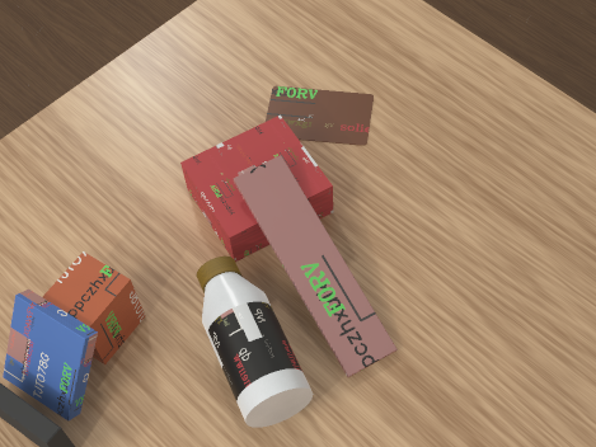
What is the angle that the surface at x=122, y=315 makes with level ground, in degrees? 90
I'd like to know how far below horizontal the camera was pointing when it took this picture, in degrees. 56
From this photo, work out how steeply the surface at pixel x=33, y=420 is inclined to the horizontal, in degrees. 0
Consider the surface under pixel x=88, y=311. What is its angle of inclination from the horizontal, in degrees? 0
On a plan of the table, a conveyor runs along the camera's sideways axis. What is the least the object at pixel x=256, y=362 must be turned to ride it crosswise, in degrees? 19
